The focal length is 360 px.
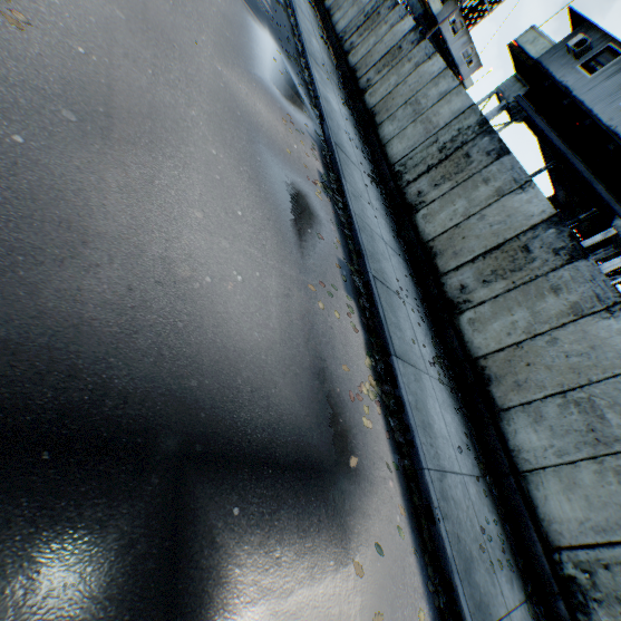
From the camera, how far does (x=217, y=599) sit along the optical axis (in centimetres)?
233

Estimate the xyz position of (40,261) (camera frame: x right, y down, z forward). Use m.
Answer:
(-1.88, -0.34, 2.46)

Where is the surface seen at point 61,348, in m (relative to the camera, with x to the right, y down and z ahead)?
(-1.63, 0.25, 2.30)

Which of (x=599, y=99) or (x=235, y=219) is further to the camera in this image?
(x=599, y=99)

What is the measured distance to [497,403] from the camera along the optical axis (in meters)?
7.51

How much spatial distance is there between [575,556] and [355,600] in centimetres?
500

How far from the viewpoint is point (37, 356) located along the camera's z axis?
7.12 ft

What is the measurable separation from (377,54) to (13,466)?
60.5 ft

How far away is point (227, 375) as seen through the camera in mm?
3306

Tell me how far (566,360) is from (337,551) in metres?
6.12

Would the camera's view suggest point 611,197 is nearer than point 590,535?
No

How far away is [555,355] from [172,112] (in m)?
7.92

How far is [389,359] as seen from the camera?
612cm

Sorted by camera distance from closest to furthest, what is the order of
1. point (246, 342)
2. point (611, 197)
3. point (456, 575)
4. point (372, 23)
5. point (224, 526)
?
1. point (224, 526)
2. point (246, 342)
3. point (456, 575)
4. point (611, 197)
5. point (372, 23)

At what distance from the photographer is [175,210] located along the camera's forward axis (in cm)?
381

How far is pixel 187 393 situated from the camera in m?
2.88

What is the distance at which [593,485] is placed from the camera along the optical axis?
6097 mm

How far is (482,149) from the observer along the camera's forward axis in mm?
10119

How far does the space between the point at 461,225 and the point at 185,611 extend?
9.81 meters

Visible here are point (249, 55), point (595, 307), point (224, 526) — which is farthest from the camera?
point (249, 55)

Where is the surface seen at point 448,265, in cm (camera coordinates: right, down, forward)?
(361, -116, 946)

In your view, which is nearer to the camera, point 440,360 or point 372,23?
point 440,360

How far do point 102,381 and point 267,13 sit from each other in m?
13.7
